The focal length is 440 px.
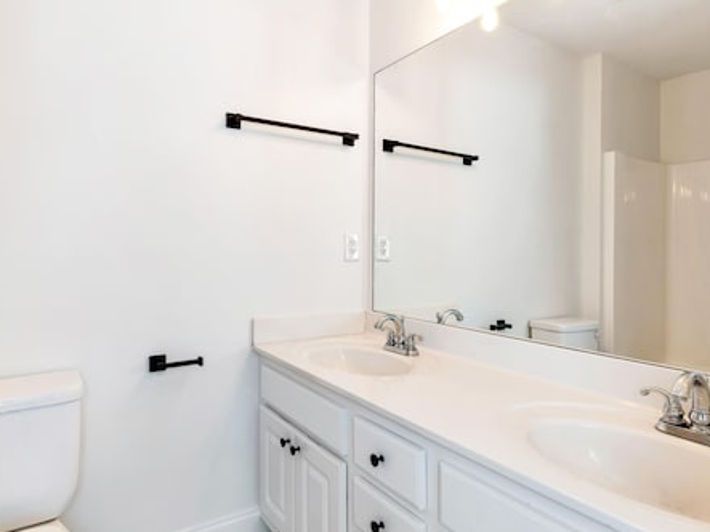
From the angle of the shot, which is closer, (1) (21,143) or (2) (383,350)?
(1) (21,143)

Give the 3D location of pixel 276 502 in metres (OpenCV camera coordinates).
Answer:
(-0.30, 0.88, 1.66)

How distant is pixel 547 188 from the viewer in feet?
4.69

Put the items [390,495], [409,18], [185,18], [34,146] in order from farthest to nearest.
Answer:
[409,18] → [185,18] → [34,146] → [390,495]

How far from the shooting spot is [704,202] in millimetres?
1090

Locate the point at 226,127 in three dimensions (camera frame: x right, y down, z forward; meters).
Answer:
(-0.50, -0.54, 1.67)

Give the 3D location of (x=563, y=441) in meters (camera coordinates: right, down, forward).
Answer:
(0.47, 0.40, 1.06)

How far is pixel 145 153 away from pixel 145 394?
0.87 metres

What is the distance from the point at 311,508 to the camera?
1.42 meters

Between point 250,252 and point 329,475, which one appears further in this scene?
point 250,252

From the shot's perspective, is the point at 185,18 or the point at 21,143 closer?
the point at 21,143

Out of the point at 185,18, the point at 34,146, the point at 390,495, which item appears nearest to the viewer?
the point at 390,495

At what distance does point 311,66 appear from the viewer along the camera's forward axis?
1.89 metres

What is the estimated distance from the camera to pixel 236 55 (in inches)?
66.4

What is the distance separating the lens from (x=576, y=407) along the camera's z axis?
1.15 m

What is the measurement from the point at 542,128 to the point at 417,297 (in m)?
0.80

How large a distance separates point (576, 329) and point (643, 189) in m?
0.42

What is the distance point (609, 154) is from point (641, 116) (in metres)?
0.11

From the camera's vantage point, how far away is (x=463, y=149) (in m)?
1.73

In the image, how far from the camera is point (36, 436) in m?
1.18

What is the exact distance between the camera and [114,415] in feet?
4.90

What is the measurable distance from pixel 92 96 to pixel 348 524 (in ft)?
5.13

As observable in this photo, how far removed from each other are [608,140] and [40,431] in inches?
69.8
